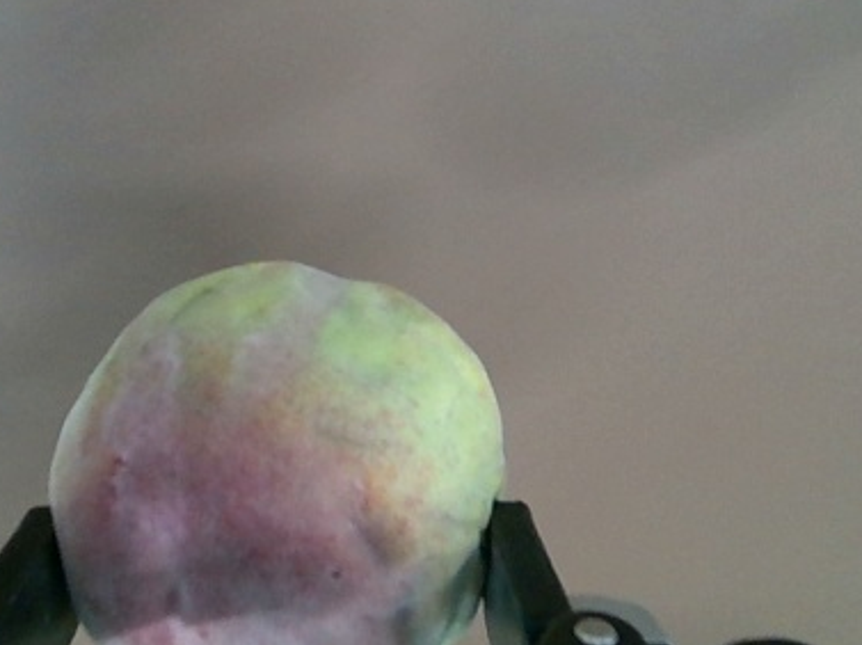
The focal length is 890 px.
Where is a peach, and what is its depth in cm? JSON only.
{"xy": [277, 465], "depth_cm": 12.5}
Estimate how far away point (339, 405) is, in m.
0.13
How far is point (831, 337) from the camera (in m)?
0.30
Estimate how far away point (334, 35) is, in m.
0.26
